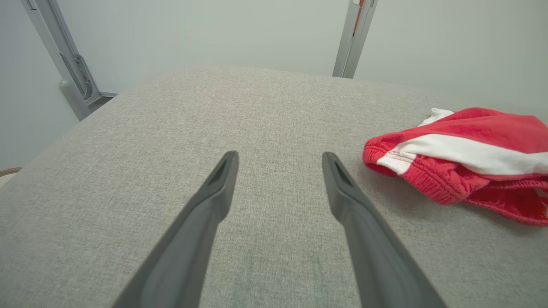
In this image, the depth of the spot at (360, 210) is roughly 7.2 centimetres.
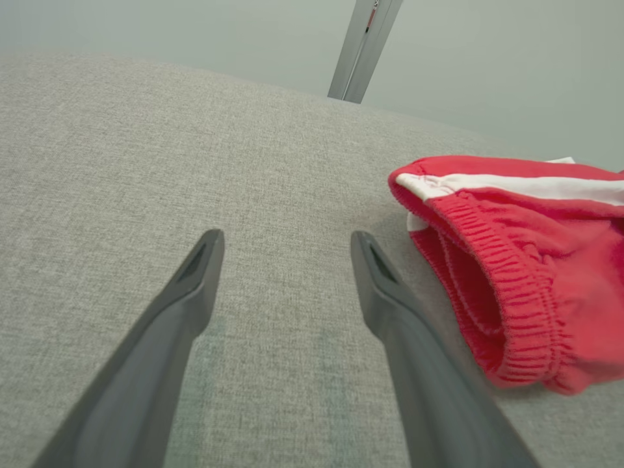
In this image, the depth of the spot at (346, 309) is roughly 15.1 centimetres.
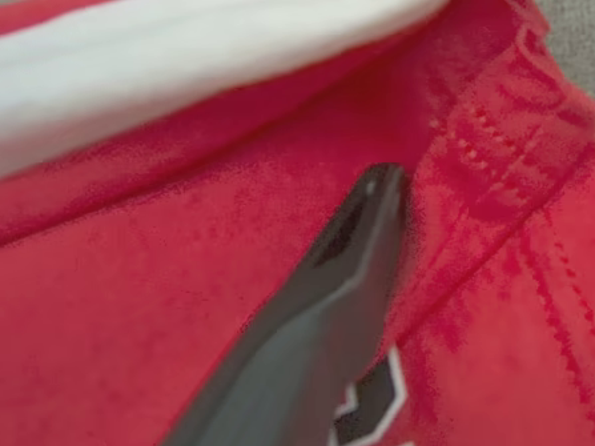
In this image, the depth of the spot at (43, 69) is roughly 10.0 centimetres.
